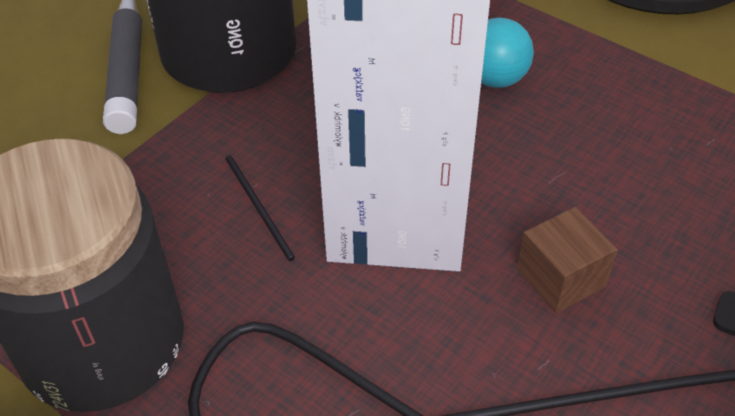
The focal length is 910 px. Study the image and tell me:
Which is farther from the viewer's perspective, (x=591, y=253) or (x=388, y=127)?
(x=591, y=253)

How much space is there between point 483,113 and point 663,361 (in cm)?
17.5

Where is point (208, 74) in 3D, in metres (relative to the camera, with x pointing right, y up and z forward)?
(-0.089, 0.075, 0.506)

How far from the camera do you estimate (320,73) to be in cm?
35.2

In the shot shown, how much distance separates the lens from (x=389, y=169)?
1.275 ft

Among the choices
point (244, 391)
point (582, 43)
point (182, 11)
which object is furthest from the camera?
point (582, 43)

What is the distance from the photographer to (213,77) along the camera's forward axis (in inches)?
20.00

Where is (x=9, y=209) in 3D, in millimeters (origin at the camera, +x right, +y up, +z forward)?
(-132, 0, 336)

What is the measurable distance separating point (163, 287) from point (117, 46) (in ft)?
0.688

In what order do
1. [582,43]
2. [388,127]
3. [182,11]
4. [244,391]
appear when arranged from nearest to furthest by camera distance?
[388,127] < [244,391] < [182,11] < [582,43]

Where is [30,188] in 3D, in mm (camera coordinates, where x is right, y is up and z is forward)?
(-127, 7, 342)

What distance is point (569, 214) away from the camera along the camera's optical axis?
1.384 ft

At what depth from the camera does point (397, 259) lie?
43.6 cm

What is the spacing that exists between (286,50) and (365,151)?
0.163 metres

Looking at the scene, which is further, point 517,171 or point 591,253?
point 517,171

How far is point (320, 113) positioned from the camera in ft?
1.208

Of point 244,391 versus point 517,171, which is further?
point 517,171

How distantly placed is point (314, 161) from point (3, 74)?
203mm

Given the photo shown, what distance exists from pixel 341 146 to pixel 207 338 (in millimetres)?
111

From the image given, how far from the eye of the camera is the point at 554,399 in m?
0.388

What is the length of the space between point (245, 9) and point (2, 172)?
0.579 ft

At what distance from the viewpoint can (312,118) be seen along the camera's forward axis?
1.672 ft

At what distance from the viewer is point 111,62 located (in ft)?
1.710
